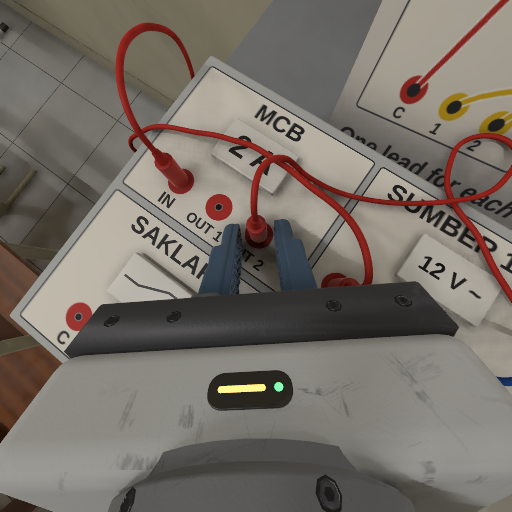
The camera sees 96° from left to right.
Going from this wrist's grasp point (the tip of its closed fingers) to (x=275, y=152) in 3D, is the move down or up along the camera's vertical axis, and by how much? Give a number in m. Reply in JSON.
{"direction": "up", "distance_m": 0.063}

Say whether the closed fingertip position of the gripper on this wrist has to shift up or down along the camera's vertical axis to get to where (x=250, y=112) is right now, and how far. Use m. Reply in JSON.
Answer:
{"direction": "up", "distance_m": 0.100}

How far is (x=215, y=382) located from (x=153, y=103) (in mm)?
1464

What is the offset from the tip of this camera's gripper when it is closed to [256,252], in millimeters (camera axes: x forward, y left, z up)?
(8, 1, -13)

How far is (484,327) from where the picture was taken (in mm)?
154

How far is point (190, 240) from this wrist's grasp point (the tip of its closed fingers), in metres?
0.053

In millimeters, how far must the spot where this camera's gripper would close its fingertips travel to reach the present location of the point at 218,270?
59

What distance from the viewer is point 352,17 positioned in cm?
25.0

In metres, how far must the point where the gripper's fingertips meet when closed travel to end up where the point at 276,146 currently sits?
0.070

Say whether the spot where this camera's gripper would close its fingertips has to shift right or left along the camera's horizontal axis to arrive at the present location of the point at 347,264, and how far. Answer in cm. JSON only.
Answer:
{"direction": "right", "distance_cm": 6.5}

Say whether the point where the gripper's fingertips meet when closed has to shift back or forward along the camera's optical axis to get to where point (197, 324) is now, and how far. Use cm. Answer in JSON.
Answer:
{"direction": "back", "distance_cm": 9.4}

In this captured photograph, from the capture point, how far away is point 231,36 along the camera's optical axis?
545 millimetres

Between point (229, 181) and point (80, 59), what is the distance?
1714 mm

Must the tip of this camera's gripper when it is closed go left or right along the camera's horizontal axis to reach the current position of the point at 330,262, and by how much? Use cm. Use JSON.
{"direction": "right", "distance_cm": 5.3}

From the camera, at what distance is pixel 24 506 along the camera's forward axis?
521 millimetres

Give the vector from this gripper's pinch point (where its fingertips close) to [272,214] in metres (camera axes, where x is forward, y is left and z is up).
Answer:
(0.010, -0.011, 0.016)

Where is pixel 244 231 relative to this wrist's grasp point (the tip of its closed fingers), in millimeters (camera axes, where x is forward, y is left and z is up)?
(10, 10, 3)

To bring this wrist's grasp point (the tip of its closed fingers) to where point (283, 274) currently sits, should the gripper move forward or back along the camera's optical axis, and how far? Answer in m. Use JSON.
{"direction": "back", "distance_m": 0.057}

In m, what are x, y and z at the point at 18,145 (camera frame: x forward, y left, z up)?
(1.187, 1.235, 0.574)

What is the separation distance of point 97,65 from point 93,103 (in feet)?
0.725
